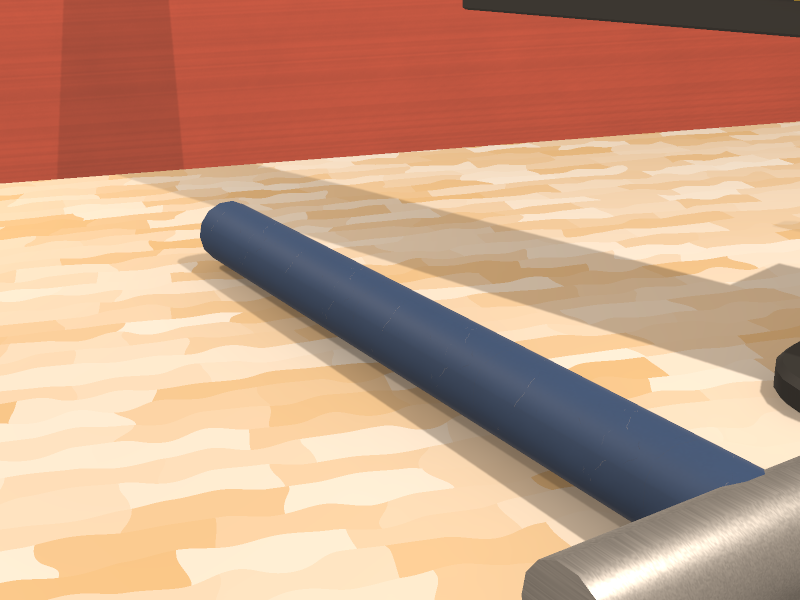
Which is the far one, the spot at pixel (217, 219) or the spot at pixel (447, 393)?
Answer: spot at pixel (217, 219)
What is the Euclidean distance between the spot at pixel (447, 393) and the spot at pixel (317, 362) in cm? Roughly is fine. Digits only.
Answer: 6
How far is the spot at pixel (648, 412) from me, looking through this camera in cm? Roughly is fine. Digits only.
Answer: 27
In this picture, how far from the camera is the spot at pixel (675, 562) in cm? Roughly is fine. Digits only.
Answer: 21
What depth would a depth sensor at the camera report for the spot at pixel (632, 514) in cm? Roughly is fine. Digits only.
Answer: 26
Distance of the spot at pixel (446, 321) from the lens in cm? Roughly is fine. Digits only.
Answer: 32
